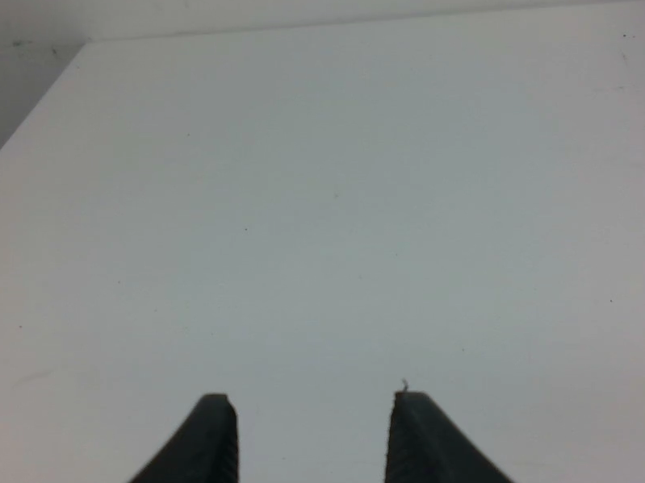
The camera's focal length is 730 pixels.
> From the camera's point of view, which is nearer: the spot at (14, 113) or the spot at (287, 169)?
The spot at (287, 169)
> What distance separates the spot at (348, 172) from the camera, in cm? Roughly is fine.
42cm
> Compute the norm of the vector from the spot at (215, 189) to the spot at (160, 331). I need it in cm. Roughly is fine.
11cm
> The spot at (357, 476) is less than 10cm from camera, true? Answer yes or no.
No
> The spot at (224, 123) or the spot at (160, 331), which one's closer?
The spot at (160, 331)
